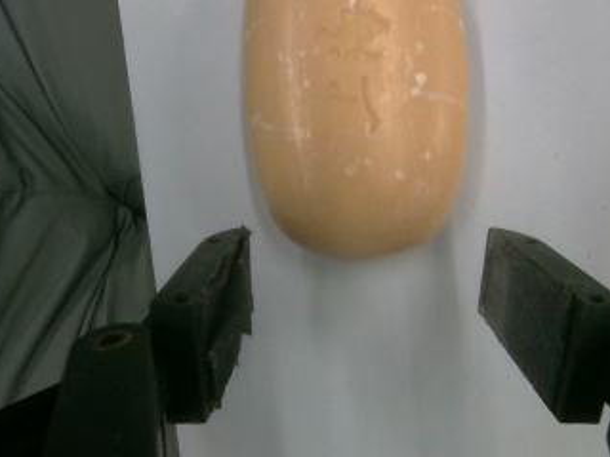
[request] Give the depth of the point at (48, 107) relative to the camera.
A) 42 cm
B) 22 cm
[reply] B)
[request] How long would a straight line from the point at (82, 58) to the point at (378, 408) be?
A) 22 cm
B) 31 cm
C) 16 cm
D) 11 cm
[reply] A)
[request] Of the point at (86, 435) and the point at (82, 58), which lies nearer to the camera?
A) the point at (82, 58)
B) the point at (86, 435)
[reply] B)
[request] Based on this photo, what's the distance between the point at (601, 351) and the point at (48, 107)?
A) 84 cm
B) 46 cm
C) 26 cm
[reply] C)
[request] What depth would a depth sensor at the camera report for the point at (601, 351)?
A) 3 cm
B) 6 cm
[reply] B)
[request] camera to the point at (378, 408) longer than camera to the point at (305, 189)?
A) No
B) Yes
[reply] B)
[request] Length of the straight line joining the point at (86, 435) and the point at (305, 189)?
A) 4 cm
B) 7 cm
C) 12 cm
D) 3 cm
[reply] B)
